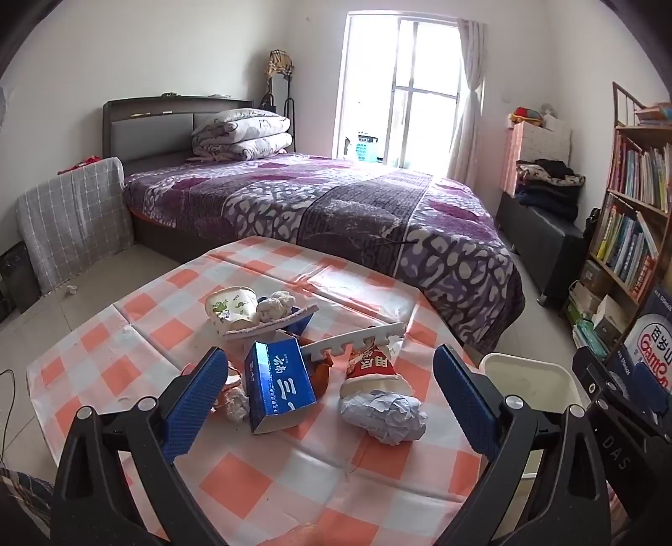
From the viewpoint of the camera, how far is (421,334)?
41.1cm

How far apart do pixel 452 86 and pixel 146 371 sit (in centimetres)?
291.8

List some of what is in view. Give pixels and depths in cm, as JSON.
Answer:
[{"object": "checked bench", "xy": [269, 483], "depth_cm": 18.8}]

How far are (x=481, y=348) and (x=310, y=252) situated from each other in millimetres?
477

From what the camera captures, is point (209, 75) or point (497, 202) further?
point (497, 202)

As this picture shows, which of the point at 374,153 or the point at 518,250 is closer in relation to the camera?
the point at 518,250

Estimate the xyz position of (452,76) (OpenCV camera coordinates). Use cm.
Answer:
(119.3, -198.5, 175.3)

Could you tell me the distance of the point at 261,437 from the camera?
23.3cm

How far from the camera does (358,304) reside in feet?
1.460

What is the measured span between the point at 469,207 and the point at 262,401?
97.8 centimetres

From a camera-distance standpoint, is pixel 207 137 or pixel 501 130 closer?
pixel 207 137

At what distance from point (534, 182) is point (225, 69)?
2.684 meters

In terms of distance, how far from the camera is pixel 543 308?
96.7 cm

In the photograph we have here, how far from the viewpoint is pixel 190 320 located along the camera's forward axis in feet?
1.231

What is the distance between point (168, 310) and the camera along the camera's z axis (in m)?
0.386

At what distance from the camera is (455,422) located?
0.257m

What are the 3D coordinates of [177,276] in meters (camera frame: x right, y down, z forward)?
(-0.317, -0.003, 0.466)

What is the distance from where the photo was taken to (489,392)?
0.073 metres
